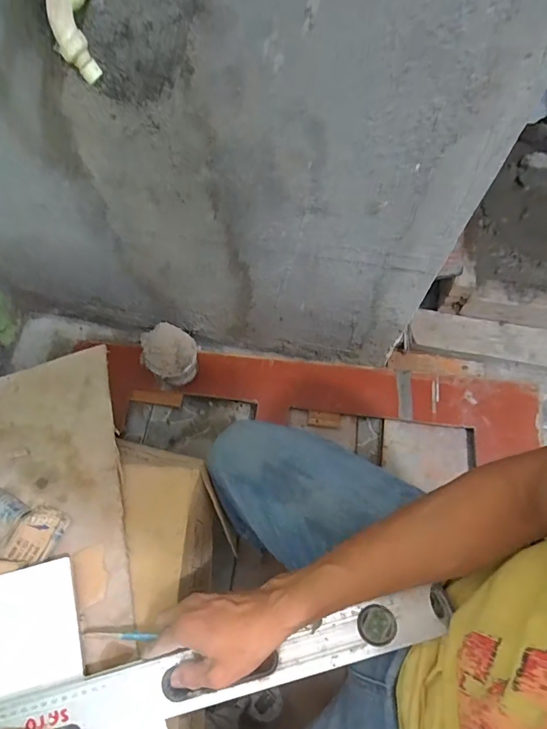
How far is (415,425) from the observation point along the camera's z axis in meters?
0.777

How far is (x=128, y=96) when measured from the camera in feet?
1.553

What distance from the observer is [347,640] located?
36.0 cm

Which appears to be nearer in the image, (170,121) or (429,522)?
(429,522)

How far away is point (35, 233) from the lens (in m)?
0.669

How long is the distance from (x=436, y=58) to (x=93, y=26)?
0.999 feet

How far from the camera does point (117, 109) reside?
485 millimetres

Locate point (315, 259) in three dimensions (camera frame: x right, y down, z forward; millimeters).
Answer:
(55, -130, 612)

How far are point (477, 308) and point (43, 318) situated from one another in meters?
0.858

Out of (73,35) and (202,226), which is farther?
(202,226)

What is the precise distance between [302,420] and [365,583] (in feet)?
1.492

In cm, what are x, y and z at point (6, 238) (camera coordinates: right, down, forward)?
(-43.5, -18.7, 68.9)

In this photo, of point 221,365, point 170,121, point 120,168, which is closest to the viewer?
point 170,121

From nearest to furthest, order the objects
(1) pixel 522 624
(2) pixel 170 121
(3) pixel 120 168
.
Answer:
(1) pixel 522 624, (2) pixel 170 121, (3) pixel 120 168

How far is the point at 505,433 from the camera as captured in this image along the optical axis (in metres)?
0.766

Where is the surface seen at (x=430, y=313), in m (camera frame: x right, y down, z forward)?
(0.304, -0.080, 0.868)

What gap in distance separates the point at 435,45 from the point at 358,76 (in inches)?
2.42

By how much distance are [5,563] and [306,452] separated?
14.62 inches

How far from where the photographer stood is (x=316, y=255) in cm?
60.6

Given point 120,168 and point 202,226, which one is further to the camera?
point 202,226

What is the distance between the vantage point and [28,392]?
55.4 centimetres

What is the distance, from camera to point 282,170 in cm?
50.0

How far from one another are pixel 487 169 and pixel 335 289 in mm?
242
